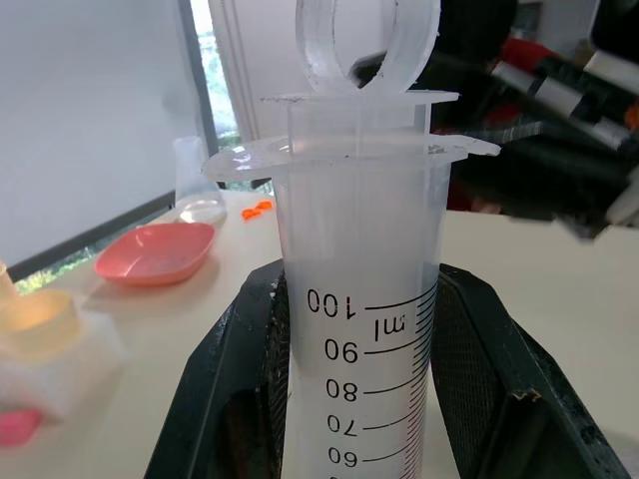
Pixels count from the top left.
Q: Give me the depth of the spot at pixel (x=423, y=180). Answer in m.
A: about 0.071 metres
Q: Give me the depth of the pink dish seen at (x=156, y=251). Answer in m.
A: about 0.585 metres
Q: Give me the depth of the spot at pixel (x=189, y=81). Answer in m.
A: about 0.845 metres
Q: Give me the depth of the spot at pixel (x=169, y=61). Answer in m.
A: about 0.803 metres
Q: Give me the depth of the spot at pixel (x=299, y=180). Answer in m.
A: about 0.072 metres
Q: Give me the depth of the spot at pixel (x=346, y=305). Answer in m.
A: about 0.075 metres
